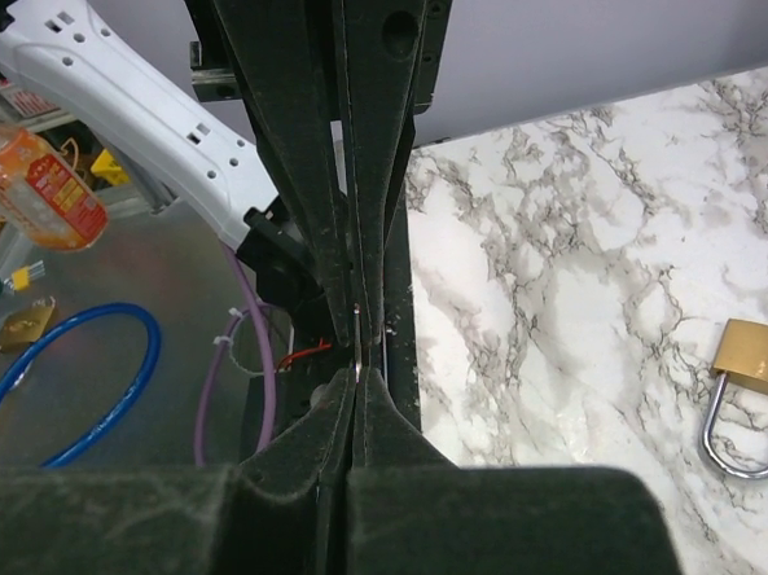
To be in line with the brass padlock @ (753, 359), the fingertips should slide 25.9 centimeters to the right.
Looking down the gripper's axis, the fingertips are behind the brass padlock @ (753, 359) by 11.3 centimeters.
